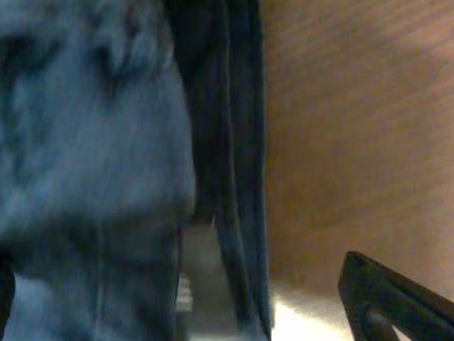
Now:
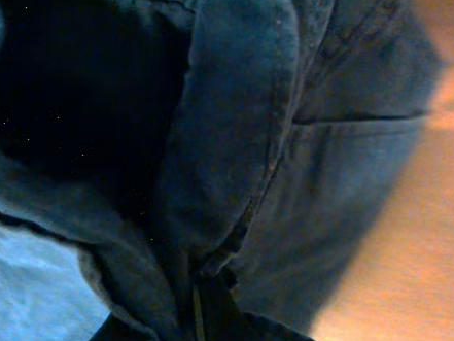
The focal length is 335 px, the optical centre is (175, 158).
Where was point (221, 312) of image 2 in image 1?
on the gripper
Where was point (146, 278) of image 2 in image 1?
on the gripper
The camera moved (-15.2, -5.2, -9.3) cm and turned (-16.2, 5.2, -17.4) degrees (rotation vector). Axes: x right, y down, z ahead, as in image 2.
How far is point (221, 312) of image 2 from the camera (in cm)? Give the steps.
Same point in image 1: it moves with the camera, so can't triangulate
Depth ≈ 6.1 cm
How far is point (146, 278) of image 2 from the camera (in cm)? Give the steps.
Same point in image 1: it moves with the camera, so can't triangulate
Depth ≈ 8.1 cm
